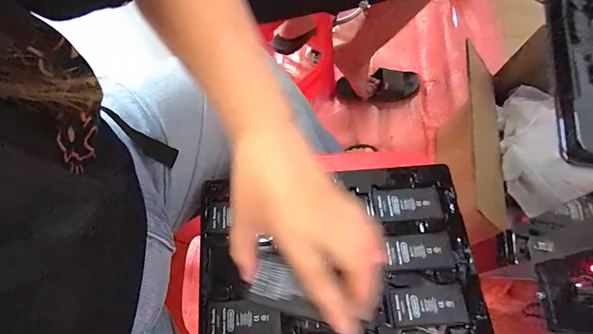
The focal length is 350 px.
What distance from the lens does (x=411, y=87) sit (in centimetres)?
112.3

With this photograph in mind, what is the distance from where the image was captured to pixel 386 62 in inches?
44.86

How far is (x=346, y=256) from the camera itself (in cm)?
23.8

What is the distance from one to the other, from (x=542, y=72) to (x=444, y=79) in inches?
13.16

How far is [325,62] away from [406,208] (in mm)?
731

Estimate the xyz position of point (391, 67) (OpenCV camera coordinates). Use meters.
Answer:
(0.306, -0.323, 1.144)

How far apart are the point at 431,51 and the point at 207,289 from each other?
1.041 m

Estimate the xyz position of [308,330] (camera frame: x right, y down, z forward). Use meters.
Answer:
(0.014, 0.189, 0.409)

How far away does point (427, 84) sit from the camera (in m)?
1.079

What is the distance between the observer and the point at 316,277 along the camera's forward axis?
0.245 meters

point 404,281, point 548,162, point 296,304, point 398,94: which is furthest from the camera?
point 398,94

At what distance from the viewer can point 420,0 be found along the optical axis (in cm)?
76.7

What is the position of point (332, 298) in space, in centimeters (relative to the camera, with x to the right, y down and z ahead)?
(2.5, 9.0, 24.4)

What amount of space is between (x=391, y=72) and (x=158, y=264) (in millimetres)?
997

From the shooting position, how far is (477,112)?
79.5 cm

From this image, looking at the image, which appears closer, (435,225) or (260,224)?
(260,224)

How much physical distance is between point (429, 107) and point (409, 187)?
66.0 centimetres

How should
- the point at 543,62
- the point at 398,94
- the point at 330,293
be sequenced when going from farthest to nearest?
the point at 398,94 → the point at 543,62 → the point at 330,293

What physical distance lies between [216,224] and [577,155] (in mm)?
372

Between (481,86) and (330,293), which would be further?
(481,86)

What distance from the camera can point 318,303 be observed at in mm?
248

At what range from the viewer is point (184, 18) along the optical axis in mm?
262
